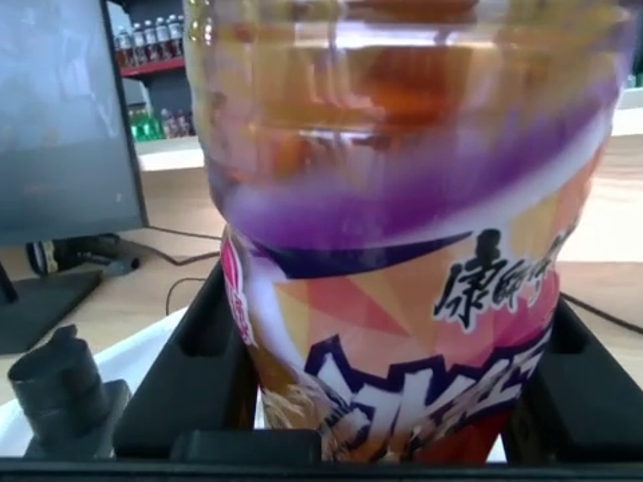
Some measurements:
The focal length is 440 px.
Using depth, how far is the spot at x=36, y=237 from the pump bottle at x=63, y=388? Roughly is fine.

Approx. 395 millimetres.

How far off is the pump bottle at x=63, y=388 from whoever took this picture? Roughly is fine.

Approx. 192 millimetres.

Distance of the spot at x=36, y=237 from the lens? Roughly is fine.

Approx. 513 millimetres.

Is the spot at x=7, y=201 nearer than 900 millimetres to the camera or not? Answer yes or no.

Yes.

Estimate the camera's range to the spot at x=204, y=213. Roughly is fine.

Approx. 630 millimetres.

